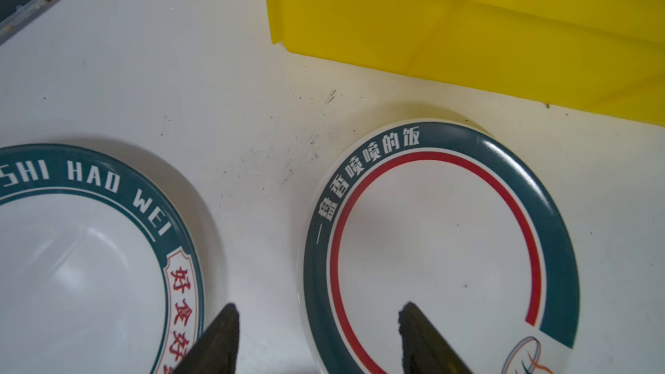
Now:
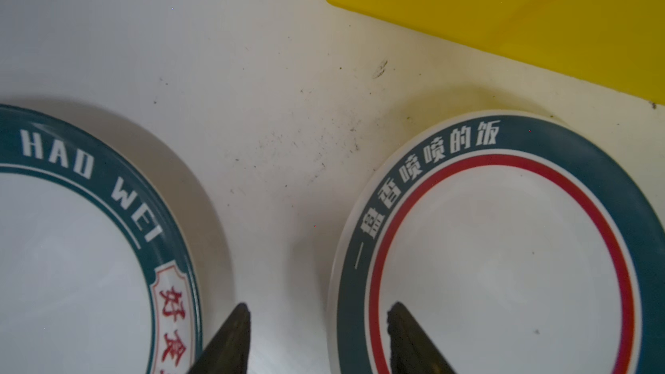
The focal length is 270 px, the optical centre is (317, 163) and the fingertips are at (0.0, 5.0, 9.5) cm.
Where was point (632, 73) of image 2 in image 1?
[518, 83]
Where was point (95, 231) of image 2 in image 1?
[119, 231]
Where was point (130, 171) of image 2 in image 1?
[147, 184]
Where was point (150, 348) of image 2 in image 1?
[165, 315]
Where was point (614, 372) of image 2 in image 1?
[529, 312]
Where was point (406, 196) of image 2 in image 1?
[354, 188]
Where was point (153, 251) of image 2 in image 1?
[165, 242]
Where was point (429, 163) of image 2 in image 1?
[369, 162]
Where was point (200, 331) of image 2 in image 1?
[202, 298]
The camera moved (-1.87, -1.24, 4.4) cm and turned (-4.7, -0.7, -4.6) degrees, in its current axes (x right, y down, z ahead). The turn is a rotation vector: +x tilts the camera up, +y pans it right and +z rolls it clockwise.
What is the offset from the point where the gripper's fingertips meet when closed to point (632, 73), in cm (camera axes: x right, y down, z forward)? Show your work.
In image 1: (518, 83)
Lens distortion: small
With the camera's turn undone = (518, 83) rotated by (4.7, 0.7, 4.6) degrees = (535, 75)
Disparity in x = 535 - 632 = -97 px
Pixels from centre = 535 - 317 = 218 px
Depth = (focal length × move right - pixels from centre × move ahead) / disparity = (270 × (-1.87) - 218 × 4.4) / (-97) = (-504.9 - 959.2) / (-97) = -1464.1 / (-97) = 15.1 cm
Right of the camera ≈ 17.6 cm
Down from the camera ≈ -4.7 cm
From the fingertips = (right, down, depth) - fingertips = (17.6, -4.7, 15.1) - (0.0, 5.0, 9.5) = (17.6, -9.7, 5.6) cm
Would the fingertips close on that exact spot? no
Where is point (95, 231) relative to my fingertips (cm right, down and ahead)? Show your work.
In image 1: (119, 231)
Lens distortion: small
With the camera's turn undone = (119, 231) rotated by (4.7, 0.7, 4.6) degrees = (123, 192)
Disparity in y = 192 - 231 = -39 px
Pixels from centre = 192 - 163 = 29 px
Depth = (focal length × move down - pixels from centre × move ahead) / disparity = (270 × (-1.24) - 29 × 4.4) / (-39) = (-334.8 - 127.6) / (-39) = -462.4 / (-39) = 11.9 cm
Right of the camera ≈ -9.8 cm
Down from the camera ≈ 2.8 cm
From the fingertips = (right, down, depth) - fingertips = (-9.8, 2.8, 11.9) - (0.0, 5.0, 9.5) = (-9.8, -2.2, 2.4) cm
Would the fingertips close on that exact spot? no
